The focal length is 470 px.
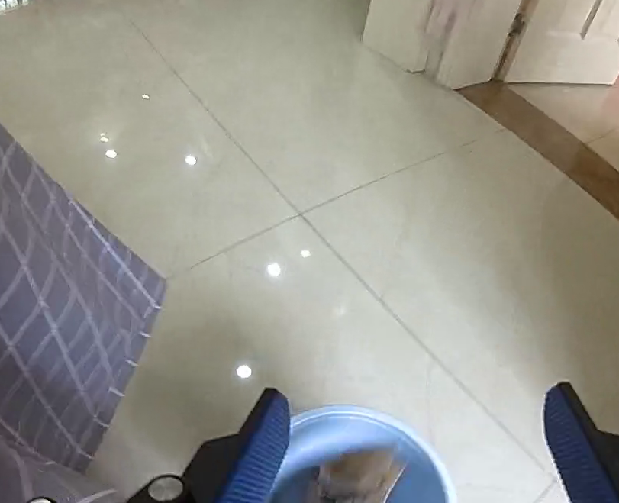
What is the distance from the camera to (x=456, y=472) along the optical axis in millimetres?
709

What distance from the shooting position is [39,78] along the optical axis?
1420 millimetres

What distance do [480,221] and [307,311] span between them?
511 mm

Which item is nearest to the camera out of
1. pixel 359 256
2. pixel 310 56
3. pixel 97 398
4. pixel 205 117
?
pixel 97 398

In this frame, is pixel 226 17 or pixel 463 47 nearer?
pixel 463 47

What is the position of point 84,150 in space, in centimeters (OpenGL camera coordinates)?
(-62.8, 27.2, -116.8)

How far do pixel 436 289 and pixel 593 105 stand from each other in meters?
1.38

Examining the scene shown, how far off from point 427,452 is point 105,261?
0.39 metres

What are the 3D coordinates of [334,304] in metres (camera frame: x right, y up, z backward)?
(0.049, -0.103, -0.921)

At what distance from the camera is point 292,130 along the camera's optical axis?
1285 millimetres

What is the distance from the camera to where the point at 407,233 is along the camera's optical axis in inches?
41.82

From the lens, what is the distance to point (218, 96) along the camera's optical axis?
1367 millimetres

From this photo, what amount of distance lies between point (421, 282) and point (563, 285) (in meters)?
0.37

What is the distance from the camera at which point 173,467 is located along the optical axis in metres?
0.69

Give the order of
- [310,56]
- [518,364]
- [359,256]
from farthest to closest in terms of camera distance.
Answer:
[310,56]
[359,256]
[518,364]

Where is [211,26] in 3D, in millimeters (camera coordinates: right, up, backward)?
(-430, 892, -1719)

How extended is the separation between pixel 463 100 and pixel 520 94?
0.30m

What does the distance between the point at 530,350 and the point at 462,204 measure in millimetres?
430

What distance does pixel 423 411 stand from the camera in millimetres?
783

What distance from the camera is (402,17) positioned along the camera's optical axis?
1.49 meters

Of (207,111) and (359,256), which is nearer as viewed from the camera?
(359,256)

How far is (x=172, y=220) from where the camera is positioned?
1027mm

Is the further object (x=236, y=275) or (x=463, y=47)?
(x=463, y=47)
